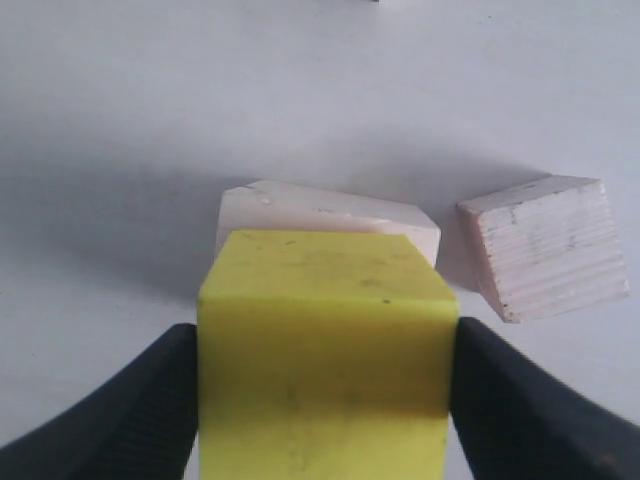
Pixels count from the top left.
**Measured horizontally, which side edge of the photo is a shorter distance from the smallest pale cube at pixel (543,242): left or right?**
right

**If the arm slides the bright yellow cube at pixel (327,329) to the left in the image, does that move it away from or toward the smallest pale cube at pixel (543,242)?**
away from

